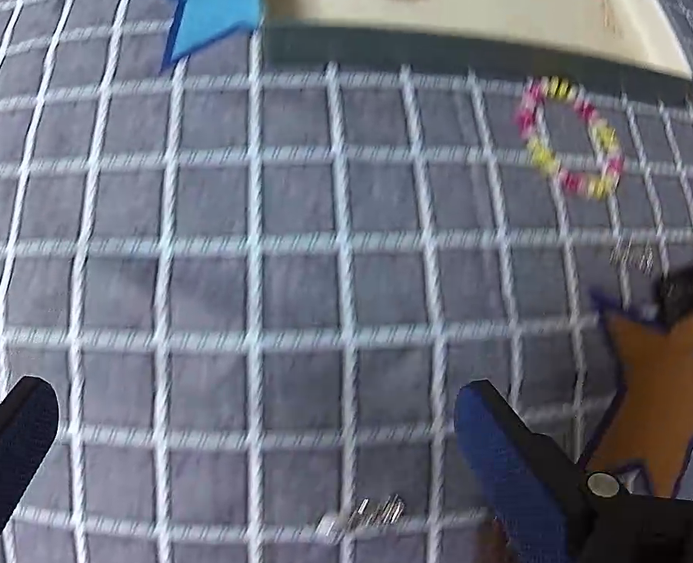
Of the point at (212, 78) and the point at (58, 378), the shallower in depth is the point at (58, 378).
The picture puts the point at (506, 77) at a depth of 24.3 cm.
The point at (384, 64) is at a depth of 23.2 cm.
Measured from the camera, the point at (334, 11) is 23.3 cm away.
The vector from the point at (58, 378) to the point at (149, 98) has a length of 14.4 cm.
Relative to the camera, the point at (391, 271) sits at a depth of 21.1 cm.
